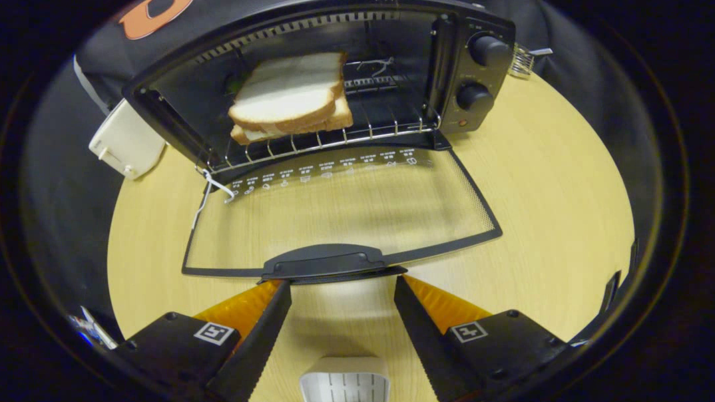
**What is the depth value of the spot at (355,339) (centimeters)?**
That's 13 centimetres.

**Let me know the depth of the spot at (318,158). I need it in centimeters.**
Close to 22 centimetres.

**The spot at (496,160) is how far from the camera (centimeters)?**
The camera is 20 centimetres from the spot at (496,160).

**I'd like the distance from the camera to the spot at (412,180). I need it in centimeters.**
That's 19 centimetres.

